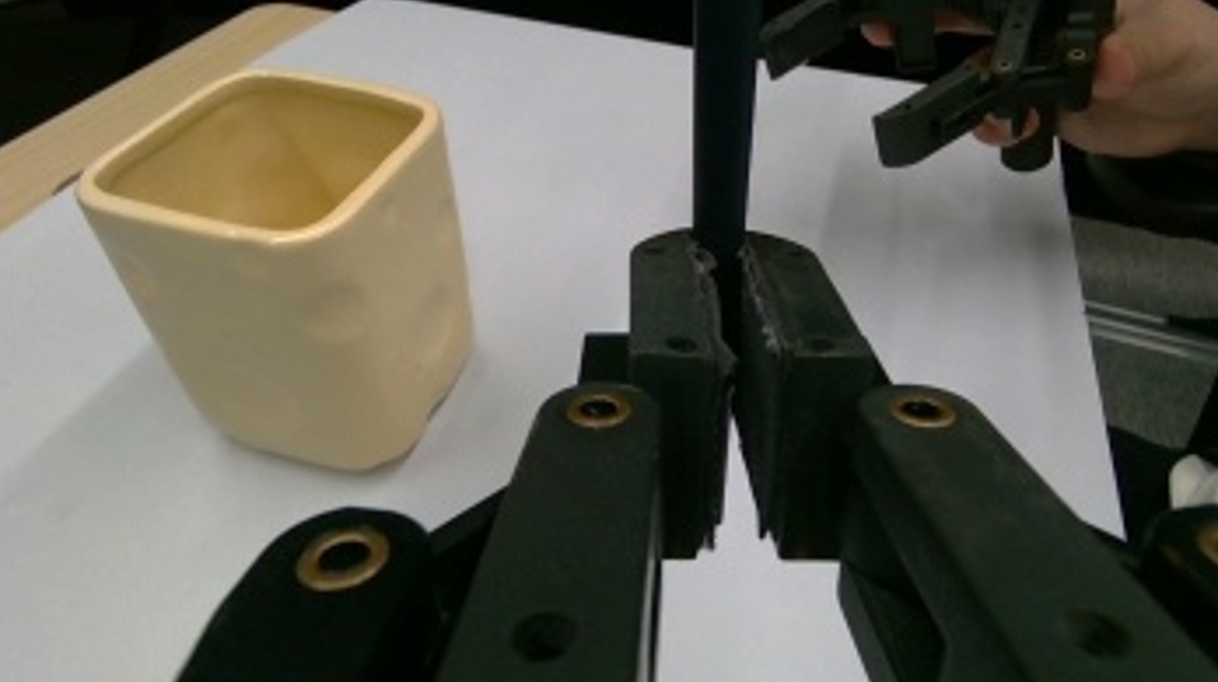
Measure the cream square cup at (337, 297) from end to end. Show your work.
Real size ~ 13.5 cm
Opposite edges: (218, 85), (417, 438)
Size in pixels = sqrt((417 - 218)**2 + (438 - 85)**2) = 405 px
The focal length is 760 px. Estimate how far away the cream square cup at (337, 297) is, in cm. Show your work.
Depth = focal length * real size / size in pixels = 760 * 13.5 / 405 = 25.3 cm
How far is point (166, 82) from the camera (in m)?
0.496
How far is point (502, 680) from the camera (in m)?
0.045
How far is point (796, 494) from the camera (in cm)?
8.3
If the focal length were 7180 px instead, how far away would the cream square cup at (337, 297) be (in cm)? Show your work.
Depth = focal length * real size / size in pixels = 7180 * 13.5 / 405 = 239.3 cm
